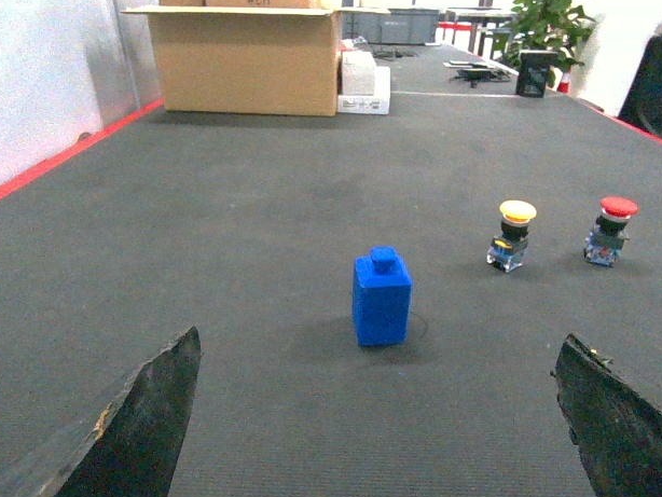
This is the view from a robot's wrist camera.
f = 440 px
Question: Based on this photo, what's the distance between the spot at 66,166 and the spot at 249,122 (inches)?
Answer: roughly 16.7 in

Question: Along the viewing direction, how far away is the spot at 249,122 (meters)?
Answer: roughly 1.087 m

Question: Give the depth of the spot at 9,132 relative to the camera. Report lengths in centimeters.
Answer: roughly 77.4 cm

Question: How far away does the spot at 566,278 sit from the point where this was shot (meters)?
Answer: roughly 0.504 m

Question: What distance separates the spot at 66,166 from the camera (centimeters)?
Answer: roughly 82.5 cm

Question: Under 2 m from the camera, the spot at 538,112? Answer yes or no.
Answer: yes

